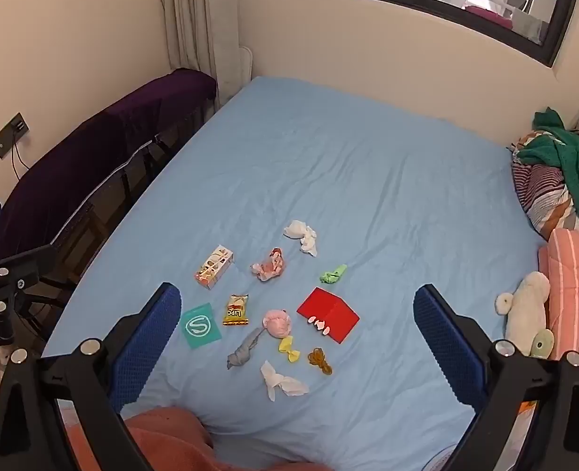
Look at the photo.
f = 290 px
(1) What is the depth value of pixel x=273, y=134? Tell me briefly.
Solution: I'd estimate 1080mm.
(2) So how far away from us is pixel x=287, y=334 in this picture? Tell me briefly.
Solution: Approximately 686mm.
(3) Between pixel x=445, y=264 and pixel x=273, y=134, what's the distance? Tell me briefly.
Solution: It's about 783mm.
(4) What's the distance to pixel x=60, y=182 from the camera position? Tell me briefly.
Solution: I'd estimate 762mm.
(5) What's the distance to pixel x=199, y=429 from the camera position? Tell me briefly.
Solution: About 472mm from the camera.
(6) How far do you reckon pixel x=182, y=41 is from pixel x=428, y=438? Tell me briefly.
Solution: Close to 1839mm.
